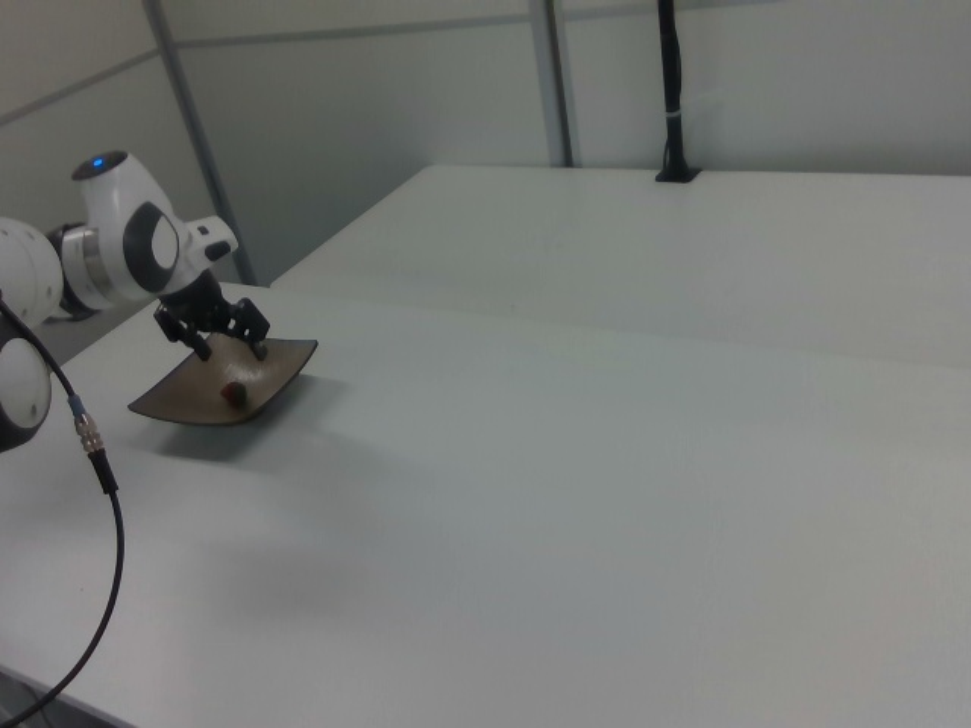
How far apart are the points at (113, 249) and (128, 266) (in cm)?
2.4
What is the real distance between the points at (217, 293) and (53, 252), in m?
0.386
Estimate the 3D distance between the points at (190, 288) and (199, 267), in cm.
3.4
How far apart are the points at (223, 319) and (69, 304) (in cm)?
23.0
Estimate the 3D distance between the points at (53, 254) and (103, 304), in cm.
22.3
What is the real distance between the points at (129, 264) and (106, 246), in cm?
3.2
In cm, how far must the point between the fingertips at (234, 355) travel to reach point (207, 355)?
4.3
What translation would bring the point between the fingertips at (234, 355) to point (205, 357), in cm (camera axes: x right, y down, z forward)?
-4.3, 0.2, 0.6
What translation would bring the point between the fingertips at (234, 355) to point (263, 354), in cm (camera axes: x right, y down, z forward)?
4.8, -0.2, -2.9
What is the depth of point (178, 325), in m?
1.302
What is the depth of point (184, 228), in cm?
115.4
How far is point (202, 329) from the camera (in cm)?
126.6
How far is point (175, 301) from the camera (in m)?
1.184
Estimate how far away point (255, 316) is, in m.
1.244
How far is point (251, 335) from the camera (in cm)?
126.2
